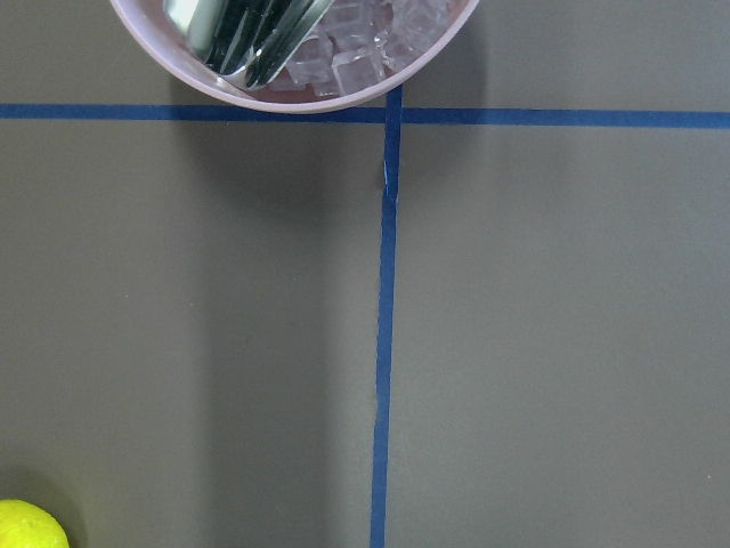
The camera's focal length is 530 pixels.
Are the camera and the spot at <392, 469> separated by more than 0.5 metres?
No.
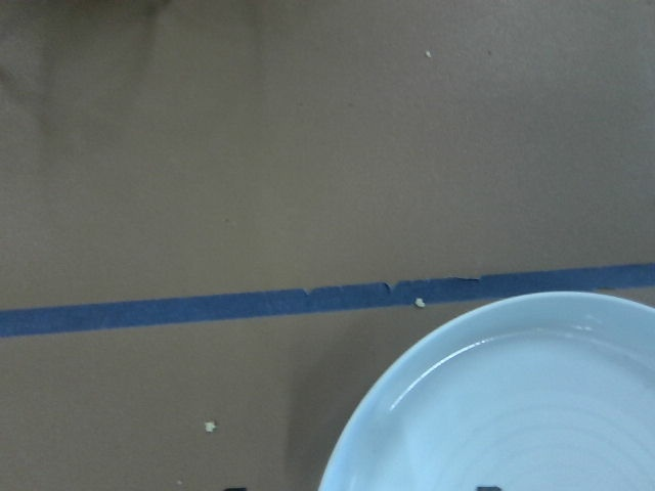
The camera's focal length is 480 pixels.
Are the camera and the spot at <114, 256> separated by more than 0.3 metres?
No.
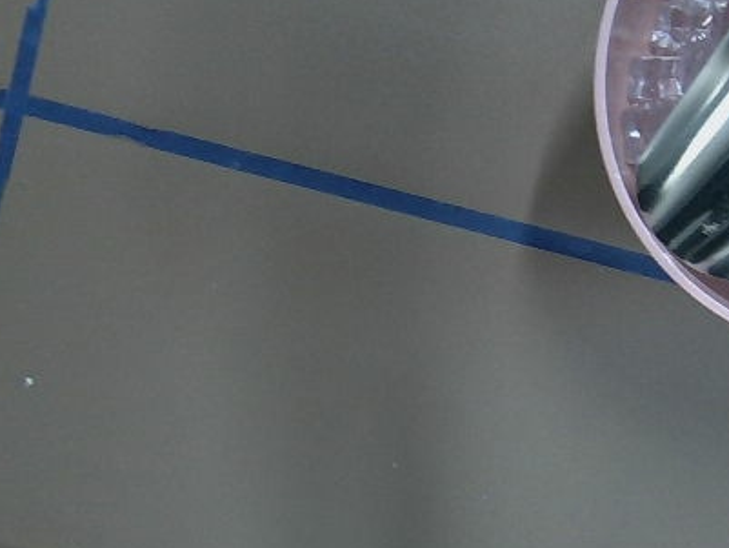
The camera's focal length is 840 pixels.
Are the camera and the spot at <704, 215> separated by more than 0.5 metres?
No.
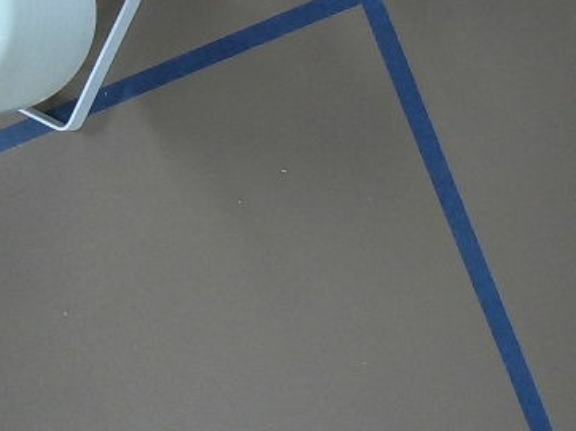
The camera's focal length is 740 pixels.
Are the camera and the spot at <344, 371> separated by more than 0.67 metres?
No.
